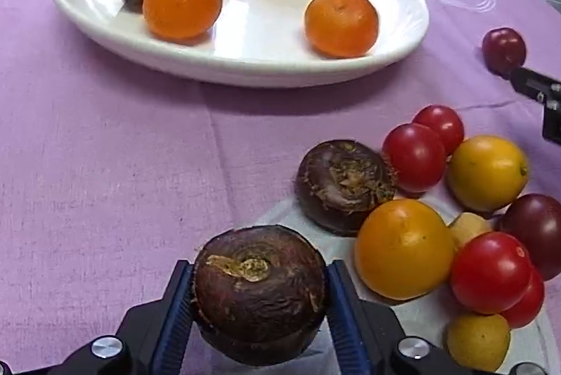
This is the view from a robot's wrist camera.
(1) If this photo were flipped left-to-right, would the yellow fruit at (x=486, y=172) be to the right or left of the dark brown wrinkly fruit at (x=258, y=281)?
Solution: left
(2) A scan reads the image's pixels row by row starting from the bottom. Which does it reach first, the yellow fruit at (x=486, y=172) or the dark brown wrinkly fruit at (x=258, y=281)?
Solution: the dark brown wrinkly fruit
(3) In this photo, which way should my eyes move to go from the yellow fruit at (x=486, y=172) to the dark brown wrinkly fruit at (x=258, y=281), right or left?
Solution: left
